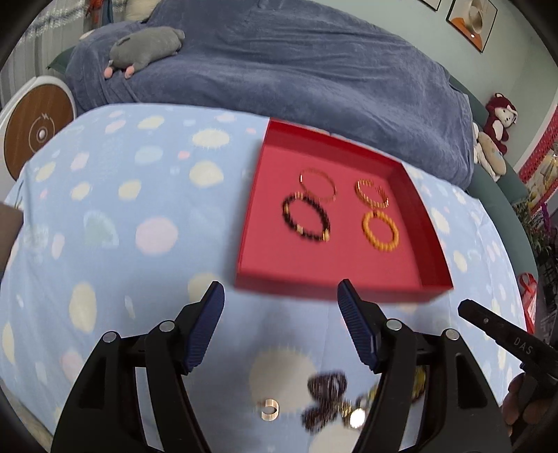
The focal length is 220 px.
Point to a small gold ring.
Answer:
[269,408]

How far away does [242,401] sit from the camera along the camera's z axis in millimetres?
126

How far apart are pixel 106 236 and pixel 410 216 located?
1.310ft

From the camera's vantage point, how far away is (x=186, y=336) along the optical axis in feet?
0.22

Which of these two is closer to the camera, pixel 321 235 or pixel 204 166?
pixel 321 235

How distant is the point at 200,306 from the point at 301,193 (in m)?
0.21

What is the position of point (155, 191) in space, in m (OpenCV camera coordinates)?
(-0.148, -0.042, 0.224)

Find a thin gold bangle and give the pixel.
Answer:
[318, 174]

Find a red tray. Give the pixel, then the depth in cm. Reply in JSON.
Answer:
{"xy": [331, 291], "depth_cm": 16.8}

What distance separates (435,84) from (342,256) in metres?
1.51

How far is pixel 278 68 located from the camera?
81.1cm

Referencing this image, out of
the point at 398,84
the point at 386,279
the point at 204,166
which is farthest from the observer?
the point at 398,84

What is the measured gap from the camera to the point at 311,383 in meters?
0.15

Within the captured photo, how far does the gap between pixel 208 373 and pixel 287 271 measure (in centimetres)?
12.0

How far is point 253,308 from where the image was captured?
0.18 m

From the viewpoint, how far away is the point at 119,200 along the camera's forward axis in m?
0.20

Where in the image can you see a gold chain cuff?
(370, 204)

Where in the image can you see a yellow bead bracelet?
(380, 248)

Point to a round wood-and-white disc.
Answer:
[35,132]

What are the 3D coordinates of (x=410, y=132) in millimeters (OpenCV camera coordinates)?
(604, -433, 787)

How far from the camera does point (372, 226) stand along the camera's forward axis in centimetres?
27.4

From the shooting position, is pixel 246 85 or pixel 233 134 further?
pixel 246 85

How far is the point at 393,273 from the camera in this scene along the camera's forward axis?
23.5cm
